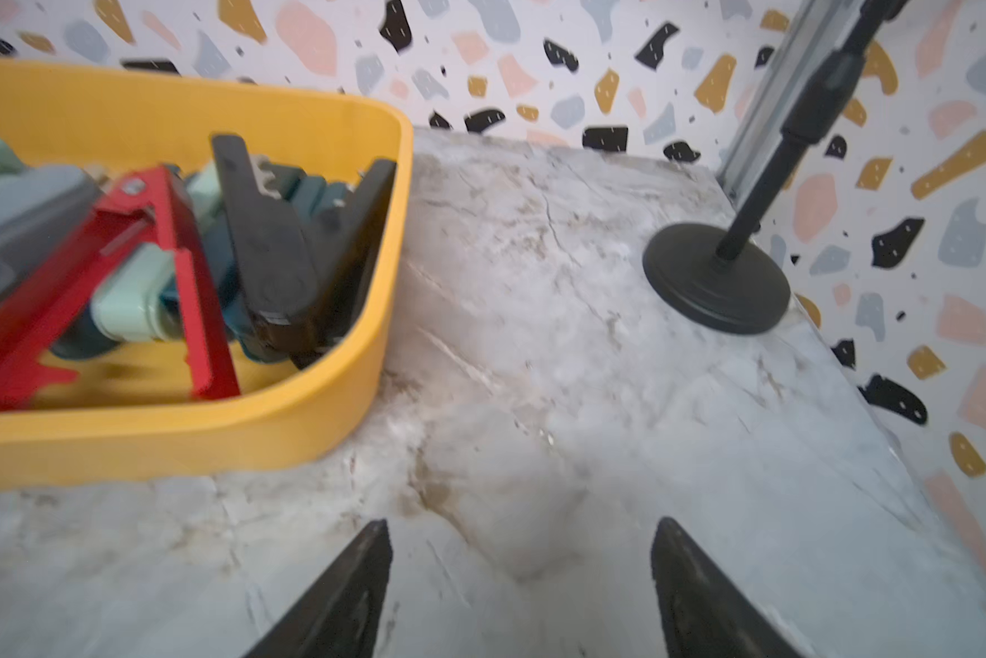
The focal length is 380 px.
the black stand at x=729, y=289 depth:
280 mm
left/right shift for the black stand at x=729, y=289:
right: 152 mm
